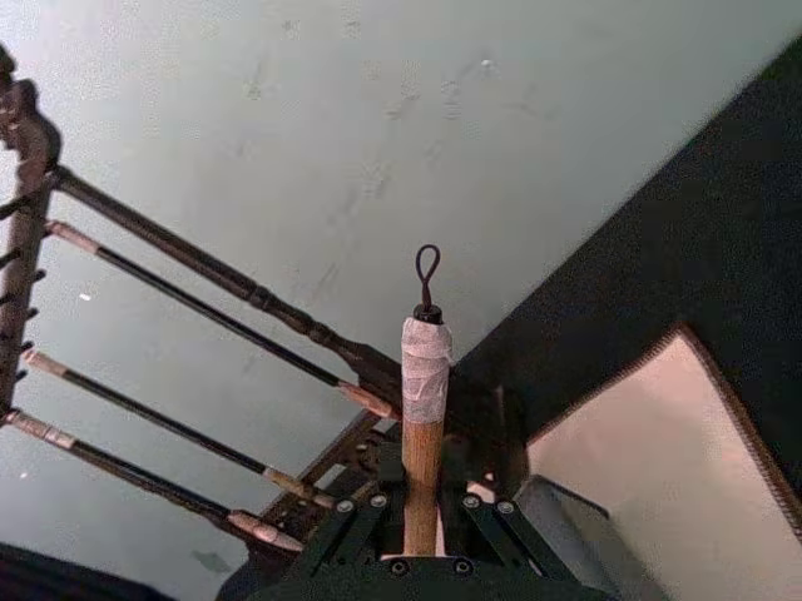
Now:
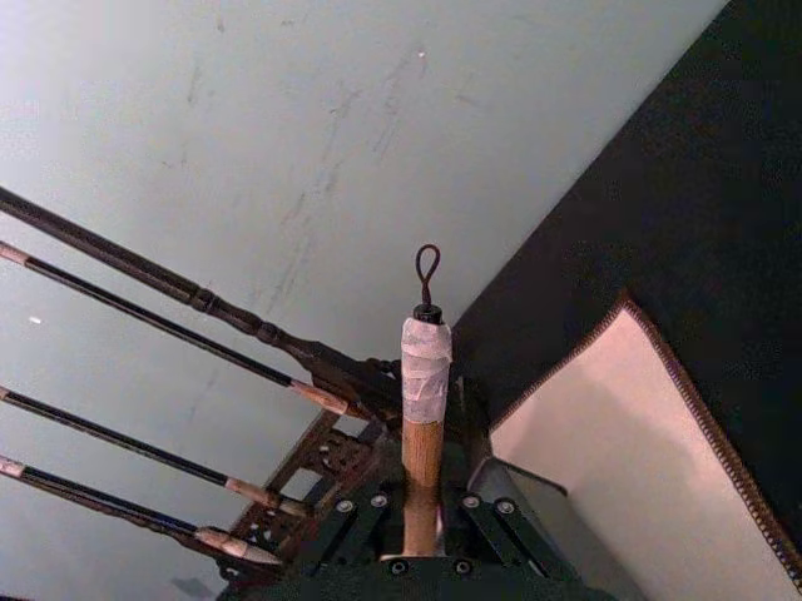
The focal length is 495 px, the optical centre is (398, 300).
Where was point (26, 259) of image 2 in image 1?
[98, 248]
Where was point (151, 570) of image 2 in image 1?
[174, 542]
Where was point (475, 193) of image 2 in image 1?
[526, 202]
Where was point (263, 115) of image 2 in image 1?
[322, 114]
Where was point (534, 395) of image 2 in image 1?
[577, 413]
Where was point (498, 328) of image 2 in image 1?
[540, 340]
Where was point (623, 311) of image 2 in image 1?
[678, 338]
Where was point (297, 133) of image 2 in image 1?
[353, 133]
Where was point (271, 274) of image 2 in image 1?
[315, 269]
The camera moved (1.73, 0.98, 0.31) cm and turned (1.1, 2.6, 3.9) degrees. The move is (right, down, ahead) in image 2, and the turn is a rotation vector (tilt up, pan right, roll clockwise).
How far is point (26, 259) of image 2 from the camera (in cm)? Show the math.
In image 1: (98, 248)
Lens distortion: small
With the camera's turn undone = (98, 248) rotated by (-1.1, -2.6, -3.9) degrees = (64, 278)
Shift in x = 64 - 26 = 38 px
Pixels from centre = 64 - 398 = -334 px
Depth = (focal length · move right - pixels from centre · move ahead) / shift = (495 · 1.73 - (-334) · 0.31) / 38 = (856.35 - (-103.54)) / 38 = 959.89 / 38 = 25.3 cm
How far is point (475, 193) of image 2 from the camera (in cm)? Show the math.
In image 1: (526, 202)
Lens distortion: small
With the camera's turn undone = (526, 202) rotated by (-1.1, -2.6, -3.9) degrees = (495, 205)
Shift in x = 495 - 475 = 20 px
Pixels from centre = 495 - 398 = 97 px
Depth = (focal length · move right - pixels from centre · move ahead) / shift = (495 · 1.73 - 97 · 0.31) / 20 = (856.35 - 30.07) / 20 = 826.28 / 20 = 41.3 cm
